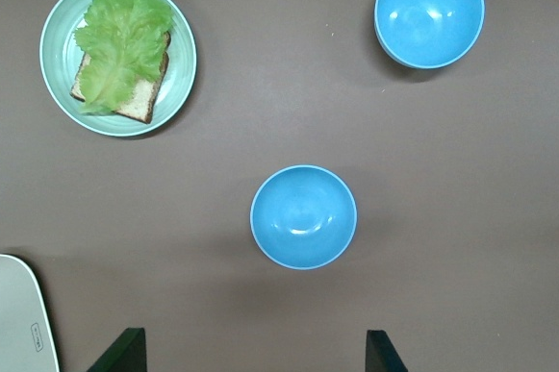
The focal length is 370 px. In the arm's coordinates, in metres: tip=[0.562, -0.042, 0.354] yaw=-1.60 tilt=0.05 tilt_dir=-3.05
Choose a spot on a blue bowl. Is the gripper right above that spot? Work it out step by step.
Blue bowl: at (302, 211)
Where the gripper would land: (272, 210)
Offset right in the image ≈ 0.041 m
Offset up in the image ≈ -0.005 m
Image right, in the arm's axes = (cos(yaw), sin(yaw)) = (cos(-1.60), sin(-1.60)) = (-0.029, -1.000)
Image up, in the arm's axes = (-sin(yaw), cos(yaw)) = (1.000, -0.029)
Move = offset right · image right + offset up · image up = 0.041 · (-0.029, -1.000) + (-0.005) · (1.000, -0.029) = (-0.006, -0.041) m
New position = tip + move = (0.562, -0.042) + (-0.006, -0.041) = (0.556, -0.083) m
Length of the move = √((-0.006)² + (-0.041)²) = 0.041 m
Lined up (within 0.02 m)? 0.041 ≥ 0.02, so no
